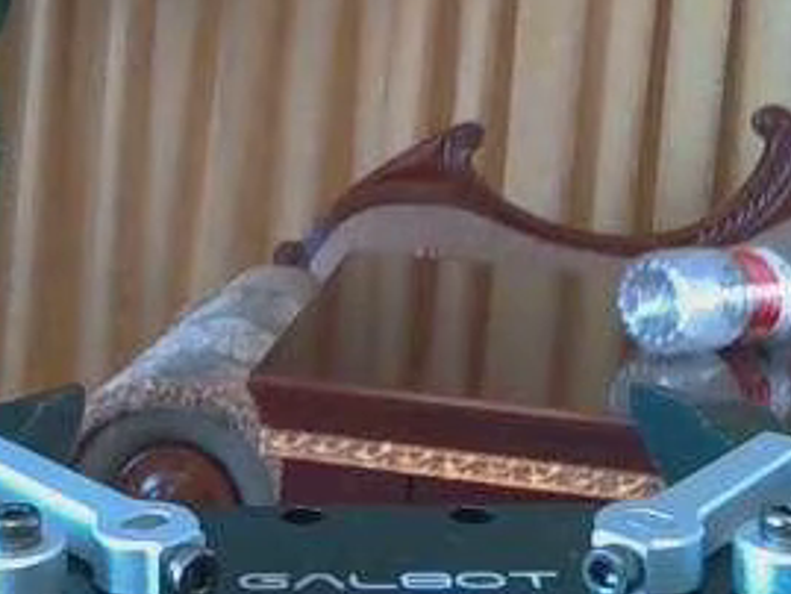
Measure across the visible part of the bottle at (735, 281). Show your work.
Actual size ≈ 5.9 cm
Edge pixels: (735, 248), (735, 342)
Size in pixels = 342 − 248 = 94 px
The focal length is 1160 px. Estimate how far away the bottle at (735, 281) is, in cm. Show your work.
Distance = focal length × actual size ÷ size in pixels = 1160 × 5.9 ÷ 94 = 72.8 cm
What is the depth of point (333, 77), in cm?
273.0
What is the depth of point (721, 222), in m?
2.107
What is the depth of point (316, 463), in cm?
60.0
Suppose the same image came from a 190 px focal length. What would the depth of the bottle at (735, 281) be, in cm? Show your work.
Distance = focal length × actual size ÷ size in pixels = 190 × 5.9 ÷ 94 = 11.9 cm
